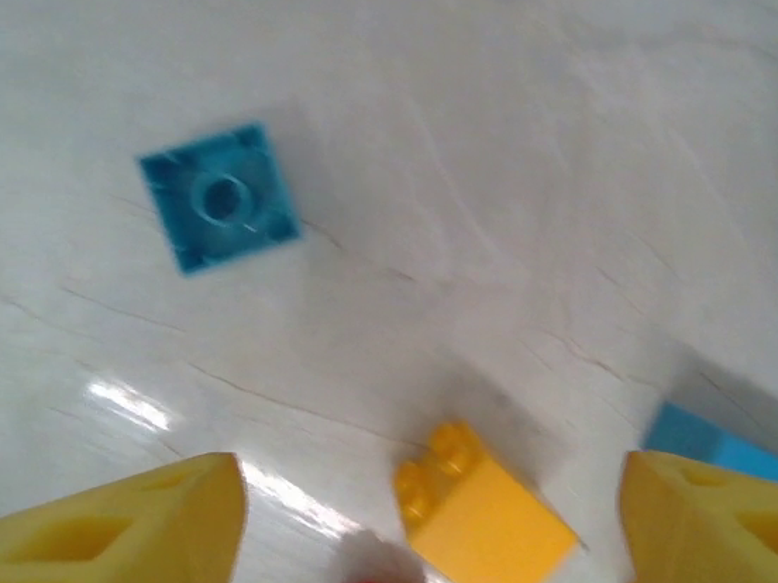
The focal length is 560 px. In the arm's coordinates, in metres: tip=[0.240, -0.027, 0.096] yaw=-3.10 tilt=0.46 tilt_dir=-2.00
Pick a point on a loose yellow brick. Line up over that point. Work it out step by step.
Loose yellow brick: at (498, 533)
Where the gripper would land: (372, 376)
Offset right in the image ≈ 0.029 m
Offset up in the image ≈ -0.037 m
Image right, in the arm's axes = (cos(yaw), sin(yaw)) = (cos(-3.10), sin(-3.10)) = (-0.999, -0.042)
Image up, in the arm's axes = (-sin(yaw), cos(yaw)) = (0.042, -0.999)
Move = offset right × image right + offset up × image up = 0.029 × (-0.999, -0.042) + (-0.037) × (0.042, -0.999) = (-0.031, 0.036) m
Goal = tip + move = (0.240, -0.027) + (-0.031, 0.036) = (0.209, 0.009) m
Length of the move = √((-0.031)² + 0.036²) = 0.048 m
Lined up to begin with (within 0.02 m)? 0.048 ≥ 0.02, so no
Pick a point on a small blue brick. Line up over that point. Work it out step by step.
Small blue brick: at (220, 197)
Where the gripper would land: (372, 376)
Offset right in the image ≈ -0.040 m
Offset up in the image ≈ 0.052 m
Image right, in the arm's axes = (cos(yaw), sin(yaw)) = (cos(-3.10), sin(-3.10)) = (-0.999, -0.042)
Image up, in the arm's axes = (-sin(yaw), cos(yaw)) = (0.042, -0.999)
Move = offset right × image right + offset up × image up = -0.040 × (-0.999, -0.042) + 0.052 × (0.042, -0.999) = (0.042, -0.050) m
Goal = tip + move = (0.240, -0.027) + (0.042, -0.050) = (0.282, -0.077) m
Length of the move = √(0.042² + (-0.050)²) = 0.065 m
Lined up to begin with (within 0.02 m)? 0.065 ≥ 0.02, so no
